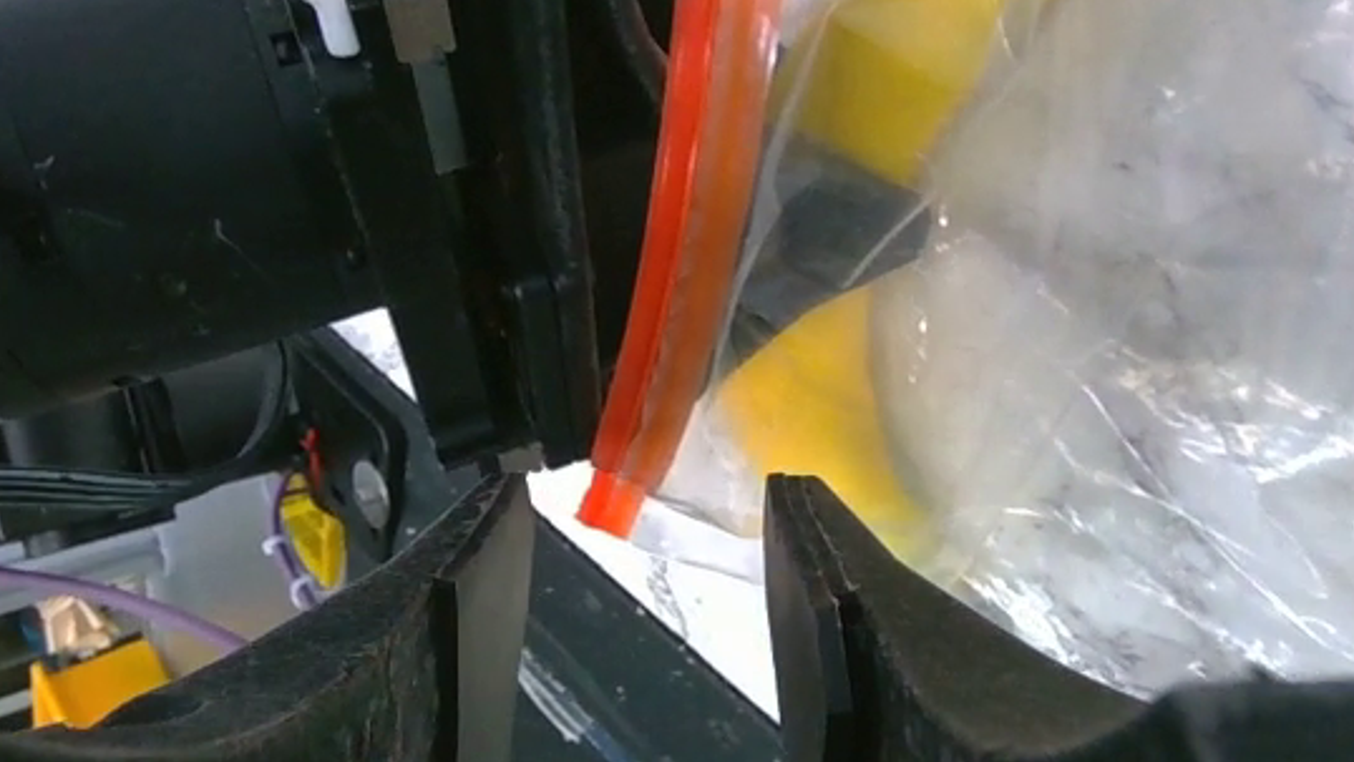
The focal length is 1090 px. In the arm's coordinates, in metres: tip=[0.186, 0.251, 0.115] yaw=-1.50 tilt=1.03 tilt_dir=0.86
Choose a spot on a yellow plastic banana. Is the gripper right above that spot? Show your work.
Yellow plastic banana: at (882, 71)
Spot straight below the gripper: (1058, 370)
Offset right in the image ≈ -0.035 m
Offset up in the image ≈ 0.058 m
Image right, in the arm's axes = (cos(yaw), sin(yaw)) = (cos(-1.50), sin(-1.50)) = (0.071, -0.997)
Image up, in the arm's axes = (-sin(yaw), cos(yaw)) = (0.997, 0.071)
Move = offset right × image right + offset up × image up = -0.035 × (0.071, -0.997) + 0.058 × (0.997, 0.071) = (0.055, 0.039) m
Goal = tip + move = (0.186, 0.251) + (0.055, 0.039) = (0.241, 0.290) m
Distance to move = √(0.055² + 0.039²) = 0.067 m
Lined up (within 0.02 m)? 0.067 ≥ 0.02, so no
